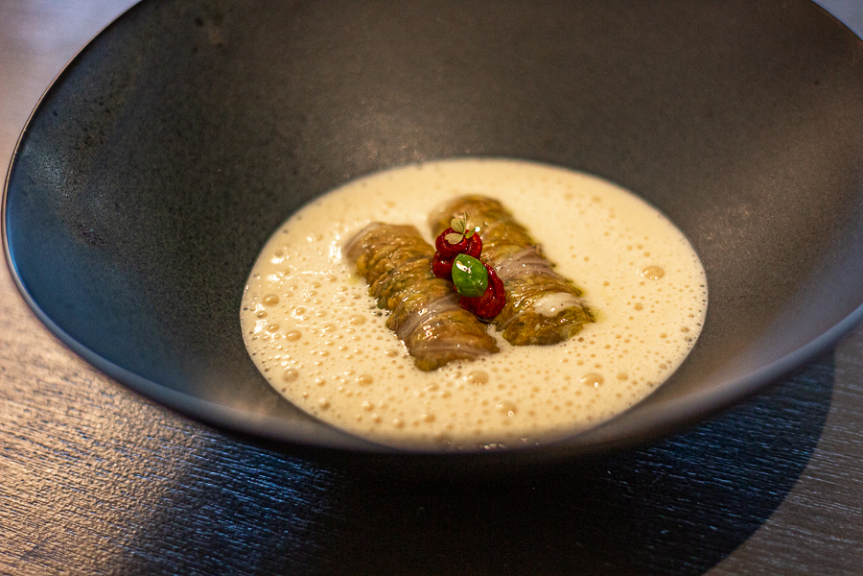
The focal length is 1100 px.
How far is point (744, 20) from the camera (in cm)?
32.2
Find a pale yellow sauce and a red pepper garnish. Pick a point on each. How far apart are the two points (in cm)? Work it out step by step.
Pale yellow sauce: pixel (501, 386), depth ≈ 29.1 cm
Red pepper garnish: pixel (473, 249), depth ≈ 31.3 cm
Gap in the image plane ≈ 3.8 cm
Depth gap = 31.3 - 29.1 = 2.2 cm
Straight-line distance = √(gap in the image plane² + depth gap²) = √(3.8² + 2.2²) = 4.4 cm
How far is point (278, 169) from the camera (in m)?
0.358
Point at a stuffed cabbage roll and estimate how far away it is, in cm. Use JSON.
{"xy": [520, 275], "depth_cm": 31.9}
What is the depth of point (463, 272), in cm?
29.7
